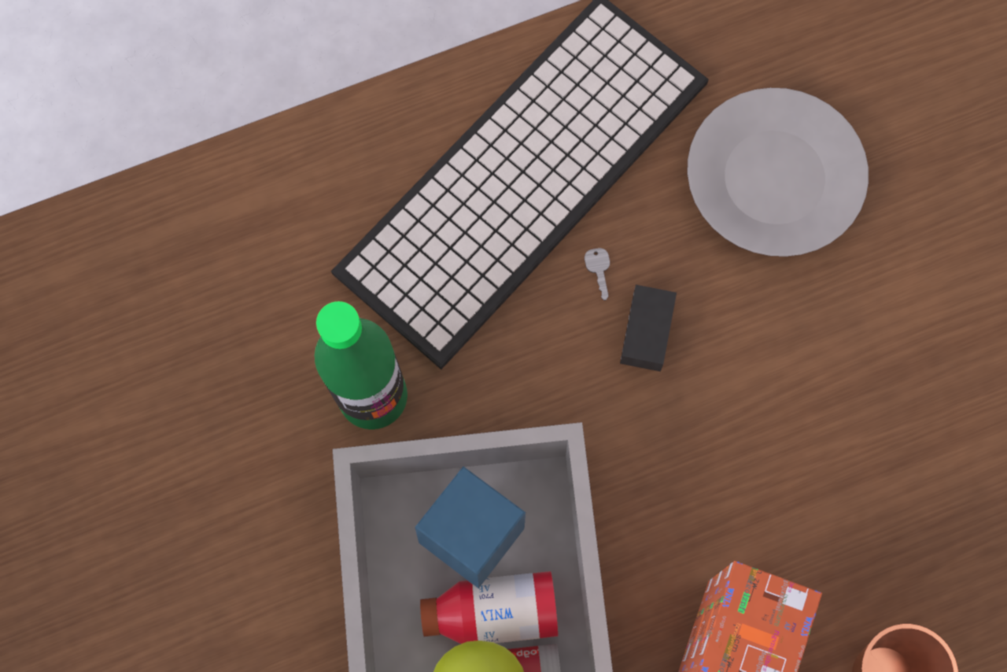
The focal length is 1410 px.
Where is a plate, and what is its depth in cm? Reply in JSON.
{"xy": [777, 171], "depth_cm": 125.5}
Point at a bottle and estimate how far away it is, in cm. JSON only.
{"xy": [494, 610], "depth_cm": 110.8}
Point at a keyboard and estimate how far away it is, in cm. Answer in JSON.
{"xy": [518, 180], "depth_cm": 124.3}
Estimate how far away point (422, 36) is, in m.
2.20
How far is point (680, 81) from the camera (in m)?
1.27
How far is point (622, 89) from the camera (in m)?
1.26
